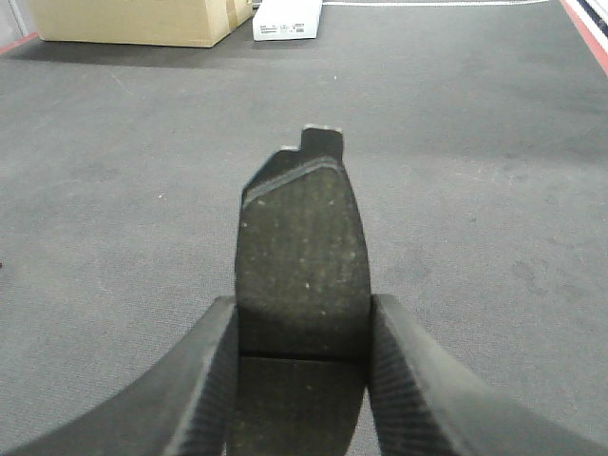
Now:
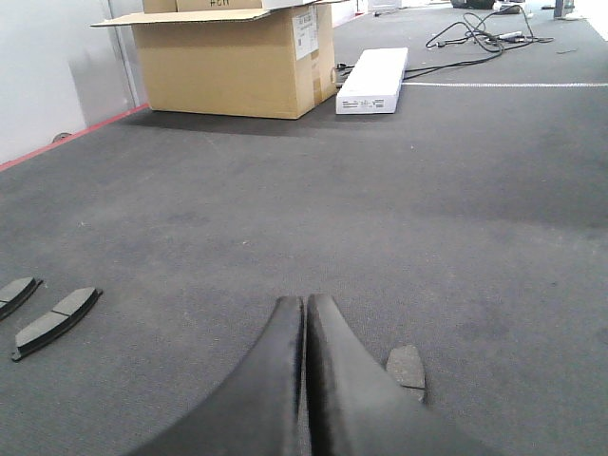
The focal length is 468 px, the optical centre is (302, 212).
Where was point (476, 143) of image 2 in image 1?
[399, 71]
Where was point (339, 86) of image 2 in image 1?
[256, 7]
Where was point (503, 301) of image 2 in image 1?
[426, 242]
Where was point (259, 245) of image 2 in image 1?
[177, 198]
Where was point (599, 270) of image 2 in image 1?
[515, 202]
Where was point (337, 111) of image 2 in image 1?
[255, 37]
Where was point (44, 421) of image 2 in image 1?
out of view
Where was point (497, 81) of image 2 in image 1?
out of view
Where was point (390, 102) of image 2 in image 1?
[311, 25]
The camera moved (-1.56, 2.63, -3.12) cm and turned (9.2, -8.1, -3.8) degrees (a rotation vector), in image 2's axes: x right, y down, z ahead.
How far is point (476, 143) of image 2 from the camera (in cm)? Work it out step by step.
In image 1: (399, 71)
Lens distortion: small
With the camera's turn undone = (399, 71) rotated by (-9.2, 8.1, 3.8) degrees = (473, 155)
Shift in y = 155 - 143 = 12 px
Pixels from centre = 155 - 212 = -57 px
Depth = (focal length × move down - pixels from centre × move ahead) / shift = (468 × 2.63 - (-57) × (-3.12)) / 12 = (1230.84 - 177.84) / 12 = 1053 / 12 = 87.8 cm
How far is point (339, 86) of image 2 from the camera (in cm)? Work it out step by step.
In image 1: (256, 7)
Lens distortion: small
With the camera's turn undone = (256, 7) rotated by (-9.2, 8.1, 3.8) degrees = (334, 91)
Shift in x = 334 - 339 = -5 px, too small to triangulate
Estimated depth ≈ 134.3 cm
